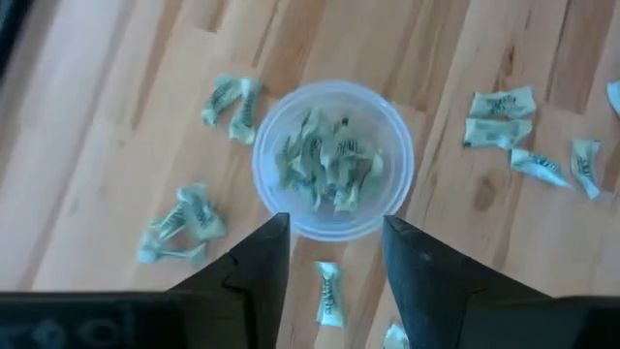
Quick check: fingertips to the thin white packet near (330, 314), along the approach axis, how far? 12.6 centimetres
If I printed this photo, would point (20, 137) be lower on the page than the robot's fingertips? no
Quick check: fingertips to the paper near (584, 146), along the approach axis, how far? 18.3 centimetres
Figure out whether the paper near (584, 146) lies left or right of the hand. right
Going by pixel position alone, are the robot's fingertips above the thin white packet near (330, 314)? yes
